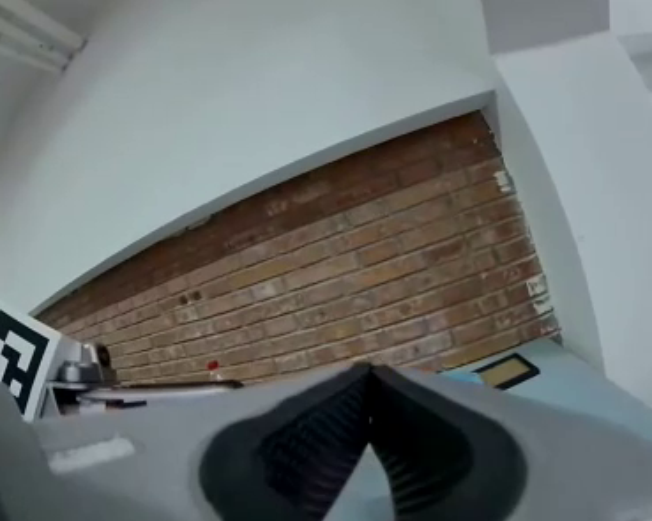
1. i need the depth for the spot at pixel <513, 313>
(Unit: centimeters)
62.7 centimeters
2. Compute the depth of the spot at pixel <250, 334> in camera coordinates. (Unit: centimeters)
86.7 centimeters
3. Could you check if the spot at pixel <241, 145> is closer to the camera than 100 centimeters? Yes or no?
yes
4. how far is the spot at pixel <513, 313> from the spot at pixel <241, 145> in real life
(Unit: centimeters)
88.5 centimeters
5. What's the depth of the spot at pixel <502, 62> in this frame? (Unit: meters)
0.427 meters
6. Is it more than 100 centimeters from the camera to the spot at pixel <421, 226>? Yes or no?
no
